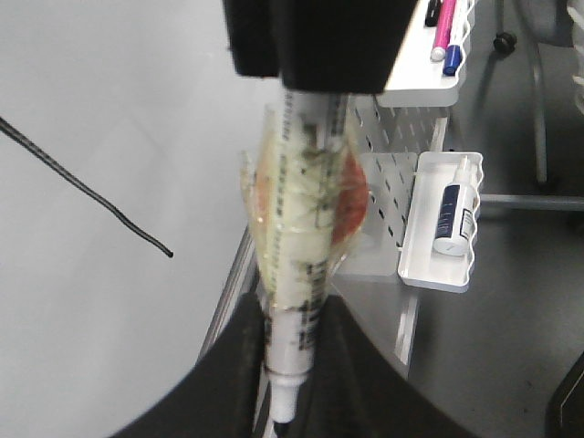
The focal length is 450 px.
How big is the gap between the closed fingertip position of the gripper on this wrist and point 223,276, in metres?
0.152

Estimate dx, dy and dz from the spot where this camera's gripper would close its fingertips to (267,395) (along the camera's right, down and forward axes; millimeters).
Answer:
(-9, 38, 50)

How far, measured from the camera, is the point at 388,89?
1.473ft

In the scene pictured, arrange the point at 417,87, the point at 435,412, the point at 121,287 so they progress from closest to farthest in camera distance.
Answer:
1. the point at 435,412
2. the point at 121,287
3. the point at 417,87

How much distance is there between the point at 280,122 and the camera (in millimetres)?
84

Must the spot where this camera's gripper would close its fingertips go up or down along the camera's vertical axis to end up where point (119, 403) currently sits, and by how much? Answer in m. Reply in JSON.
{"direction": "down", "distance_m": 0.056}

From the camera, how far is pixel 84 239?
0.178 metres

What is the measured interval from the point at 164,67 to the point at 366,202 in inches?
5.28

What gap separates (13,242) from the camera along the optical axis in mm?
154

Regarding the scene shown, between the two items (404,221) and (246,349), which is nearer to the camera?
(246,349)

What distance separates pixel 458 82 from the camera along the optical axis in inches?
16.96

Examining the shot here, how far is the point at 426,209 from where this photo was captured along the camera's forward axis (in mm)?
640

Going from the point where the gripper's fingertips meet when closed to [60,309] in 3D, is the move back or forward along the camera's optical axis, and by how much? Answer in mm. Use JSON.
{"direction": "forward", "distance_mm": 55}

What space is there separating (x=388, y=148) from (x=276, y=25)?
19.58 inches

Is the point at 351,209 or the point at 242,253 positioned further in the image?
the point at 242,253

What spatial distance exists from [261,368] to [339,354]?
0.018 metres

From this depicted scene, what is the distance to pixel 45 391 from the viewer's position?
0.550 feet

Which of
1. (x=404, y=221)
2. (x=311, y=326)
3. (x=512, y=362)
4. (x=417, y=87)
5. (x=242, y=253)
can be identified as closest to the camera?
(x=311, y=326)

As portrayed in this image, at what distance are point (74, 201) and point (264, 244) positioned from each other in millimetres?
105

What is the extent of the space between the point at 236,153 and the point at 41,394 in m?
0.152

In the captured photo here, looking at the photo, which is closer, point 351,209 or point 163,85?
point 351,209

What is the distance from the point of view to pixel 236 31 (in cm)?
7.3

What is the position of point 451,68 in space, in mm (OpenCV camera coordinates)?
(150, -125, 429)

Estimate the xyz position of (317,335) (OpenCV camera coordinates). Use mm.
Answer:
(6, 32, 107)

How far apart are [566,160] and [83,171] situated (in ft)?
3.760

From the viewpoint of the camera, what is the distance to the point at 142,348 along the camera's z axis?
0.687 feet

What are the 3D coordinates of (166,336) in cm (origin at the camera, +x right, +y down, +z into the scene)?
(-6.2, 6.6, 22.2)
